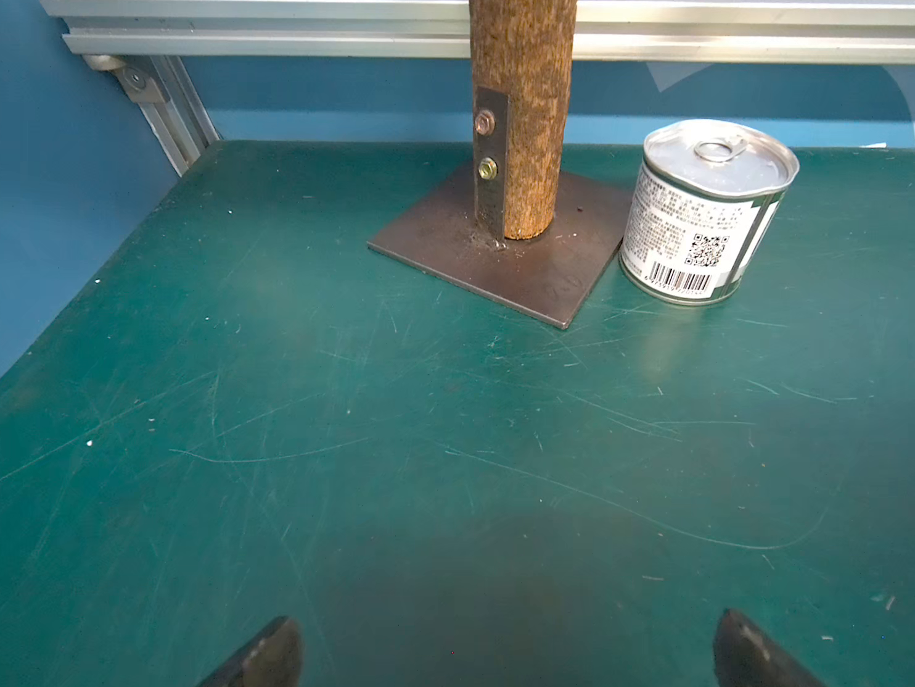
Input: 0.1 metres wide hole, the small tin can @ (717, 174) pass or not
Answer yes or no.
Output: Yes.
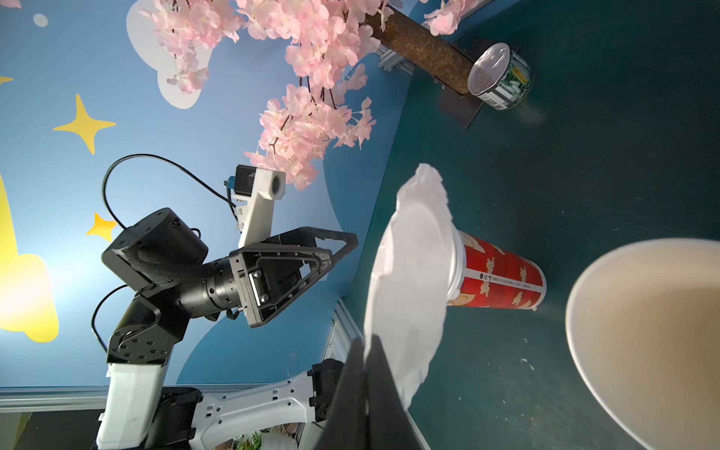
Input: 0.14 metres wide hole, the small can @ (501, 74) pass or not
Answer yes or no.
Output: Yes.
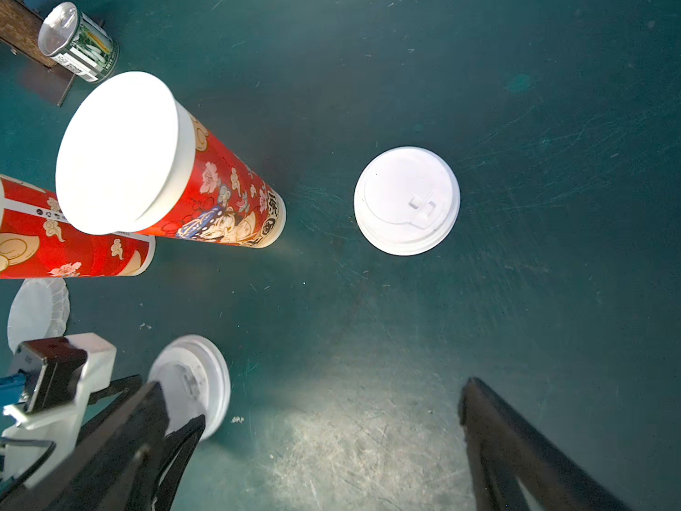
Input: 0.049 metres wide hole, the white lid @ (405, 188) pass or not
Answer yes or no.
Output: No.
